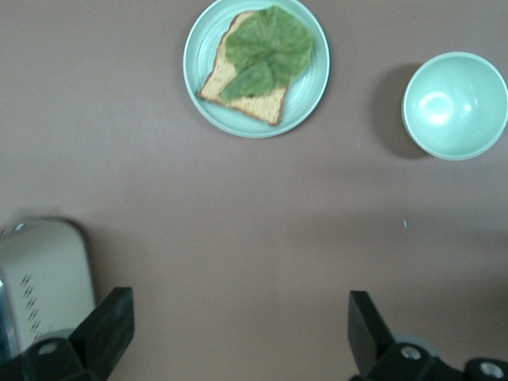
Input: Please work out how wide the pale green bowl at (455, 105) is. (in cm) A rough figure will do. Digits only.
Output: 13
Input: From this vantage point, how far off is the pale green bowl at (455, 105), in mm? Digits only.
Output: 504
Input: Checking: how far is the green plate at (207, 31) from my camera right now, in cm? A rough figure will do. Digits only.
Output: 51
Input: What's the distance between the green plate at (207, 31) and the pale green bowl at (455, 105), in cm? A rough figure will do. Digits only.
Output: 36
